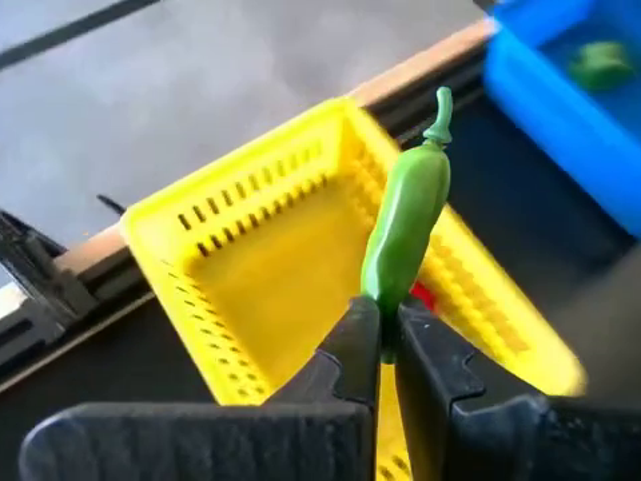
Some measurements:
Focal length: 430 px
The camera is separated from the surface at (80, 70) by 93.3 cm.
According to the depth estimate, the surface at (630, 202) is 21.6 cm from the camera.
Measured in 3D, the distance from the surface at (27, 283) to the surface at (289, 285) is 11.6 cm.
